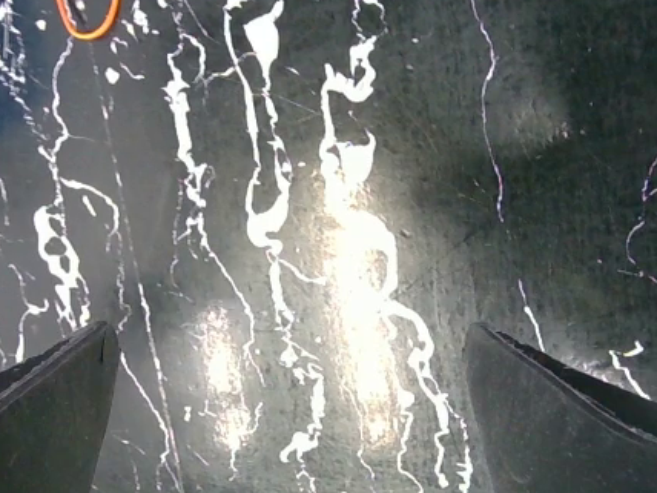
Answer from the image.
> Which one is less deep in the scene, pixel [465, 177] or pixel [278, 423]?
pixel [465, 177]
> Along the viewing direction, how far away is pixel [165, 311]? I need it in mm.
approx. 288 mm
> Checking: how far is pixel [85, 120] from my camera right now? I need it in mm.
approx. 283 mm
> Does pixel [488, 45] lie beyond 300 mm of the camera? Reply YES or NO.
NO
